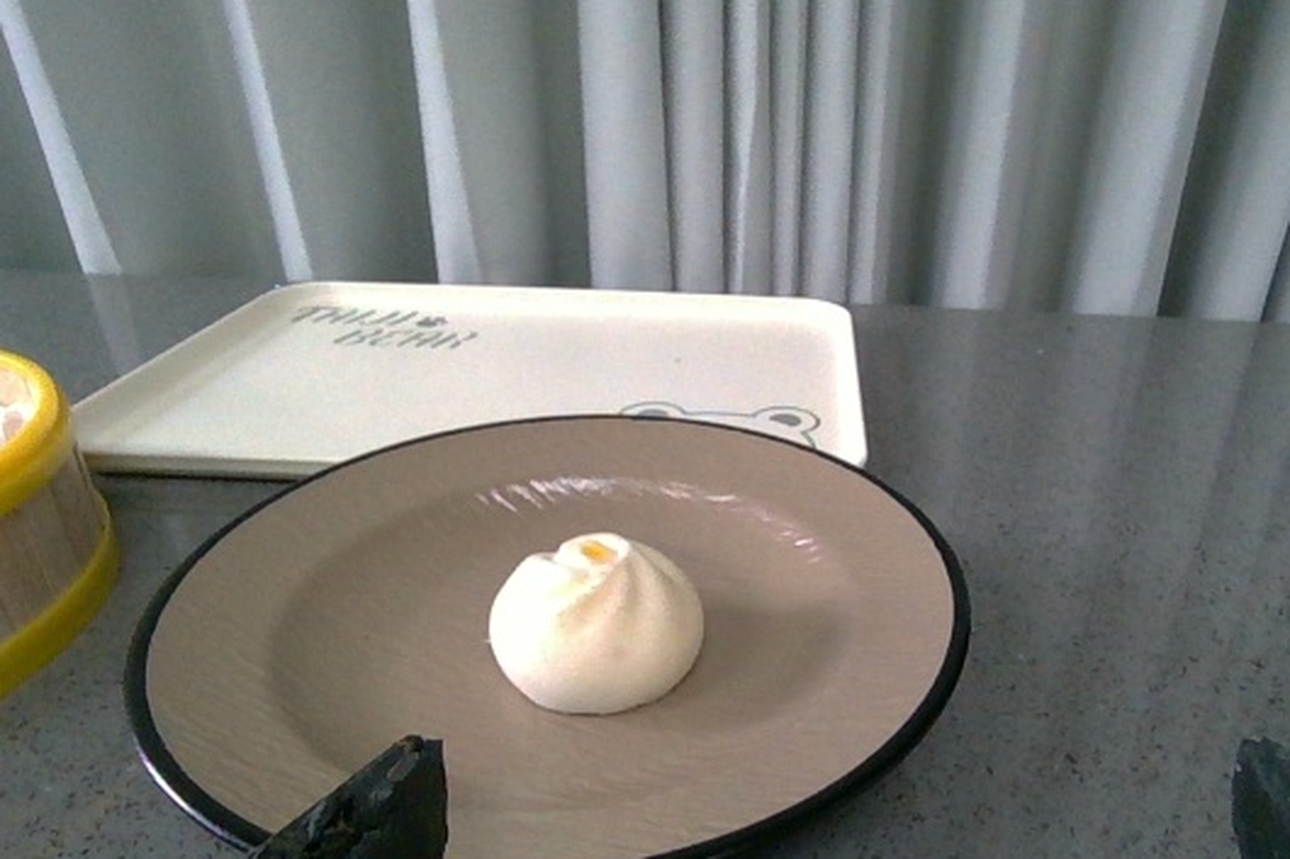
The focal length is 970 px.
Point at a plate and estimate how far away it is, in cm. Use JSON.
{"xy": [329, 685], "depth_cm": 26.9}
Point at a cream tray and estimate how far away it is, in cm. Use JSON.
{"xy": [568, 356], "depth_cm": 57.4}
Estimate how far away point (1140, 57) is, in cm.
61.7
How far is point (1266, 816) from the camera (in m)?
0.093
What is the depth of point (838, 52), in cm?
60.1
